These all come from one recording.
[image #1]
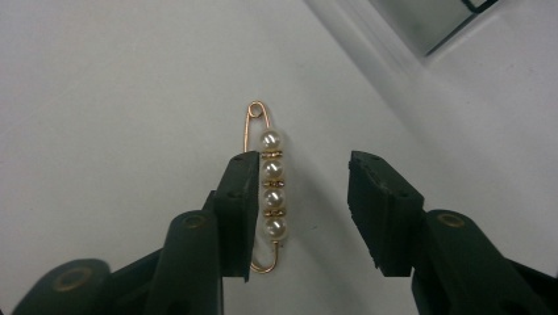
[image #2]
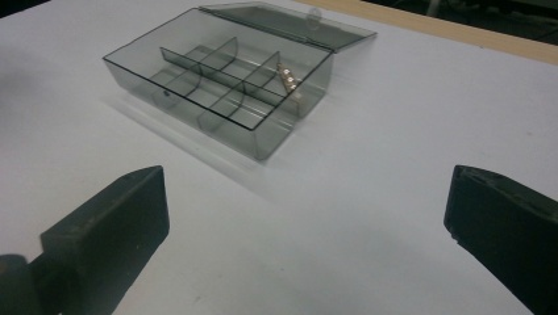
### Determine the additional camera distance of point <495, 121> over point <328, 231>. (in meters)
0.060

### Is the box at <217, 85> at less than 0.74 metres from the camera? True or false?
true

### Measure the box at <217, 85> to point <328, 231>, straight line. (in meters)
0.192

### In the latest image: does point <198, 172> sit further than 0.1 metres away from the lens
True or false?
true

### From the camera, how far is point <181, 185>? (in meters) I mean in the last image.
0.229

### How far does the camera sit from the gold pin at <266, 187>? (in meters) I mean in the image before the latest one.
0.132

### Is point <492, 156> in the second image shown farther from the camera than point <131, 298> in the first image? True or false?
true

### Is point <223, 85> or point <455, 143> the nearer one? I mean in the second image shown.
point <455, 143>

